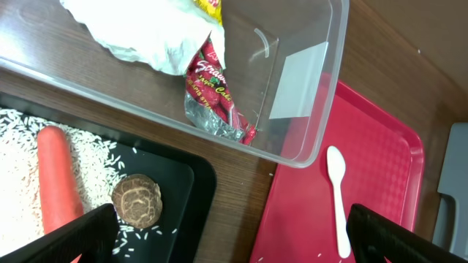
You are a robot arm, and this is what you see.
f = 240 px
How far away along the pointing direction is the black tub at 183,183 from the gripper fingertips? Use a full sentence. Depth-wise, along the approach, the black tub at 183,183 lies in front of the fingers by 12.8 centimetres.
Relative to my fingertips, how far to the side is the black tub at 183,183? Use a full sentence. The arm's lateral step to align the jaws with the black tub at 183,183 is 5.2 centimetres left.
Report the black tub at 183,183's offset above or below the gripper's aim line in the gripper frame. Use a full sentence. The gripper's vertical error to the black tub at 183,183, expressed in its own frame, is 8.5 centimetres down.
